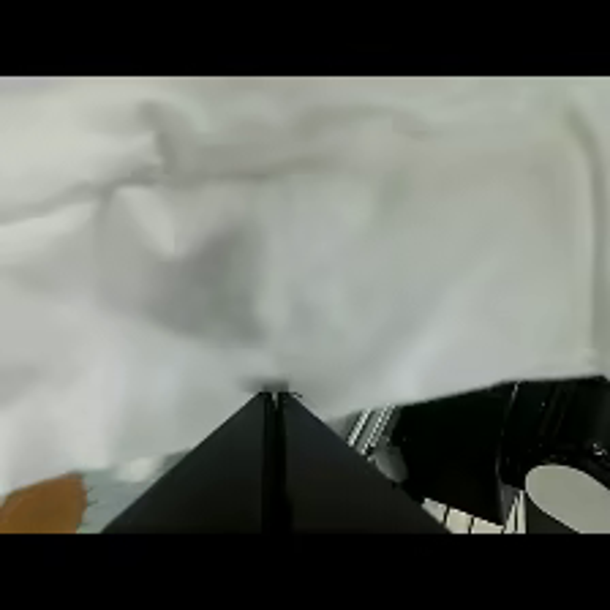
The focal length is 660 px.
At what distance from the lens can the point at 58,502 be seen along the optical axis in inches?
8.75

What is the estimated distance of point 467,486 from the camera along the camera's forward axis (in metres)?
0.45

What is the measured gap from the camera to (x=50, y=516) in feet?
0.73

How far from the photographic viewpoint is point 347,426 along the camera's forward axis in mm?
414

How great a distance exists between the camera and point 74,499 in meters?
0.23

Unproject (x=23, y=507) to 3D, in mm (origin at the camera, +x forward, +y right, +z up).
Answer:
(211, -84, -62)

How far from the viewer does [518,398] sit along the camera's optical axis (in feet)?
1.41

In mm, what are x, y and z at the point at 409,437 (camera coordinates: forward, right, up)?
(463, 89, -86)

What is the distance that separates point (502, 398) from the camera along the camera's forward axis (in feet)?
1.38

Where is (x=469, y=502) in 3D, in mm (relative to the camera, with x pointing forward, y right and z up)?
(447, 127, -128)

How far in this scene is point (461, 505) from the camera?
1.480ft

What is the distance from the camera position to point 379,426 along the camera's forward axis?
444 mm
